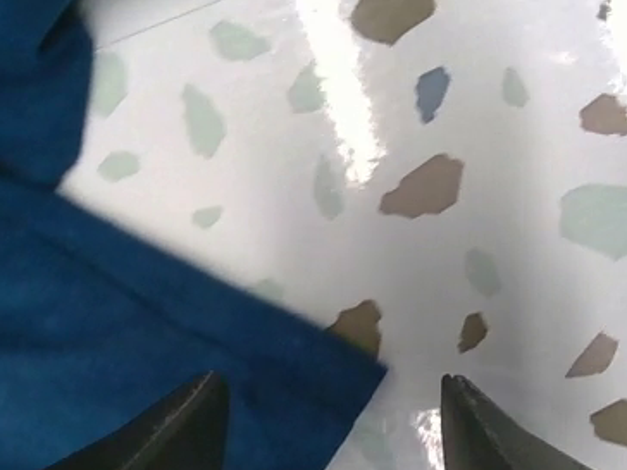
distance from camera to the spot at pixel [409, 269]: 158 mm
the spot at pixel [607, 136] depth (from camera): 140 mm
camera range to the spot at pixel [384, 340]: 163 mm
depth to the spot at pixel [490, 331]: 155 mm
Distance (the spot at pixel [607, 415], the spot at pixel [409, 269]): 58 mm
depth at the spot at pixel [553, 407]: 153 mm
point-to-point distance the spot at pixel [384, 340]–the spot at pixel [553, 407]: 43 mm
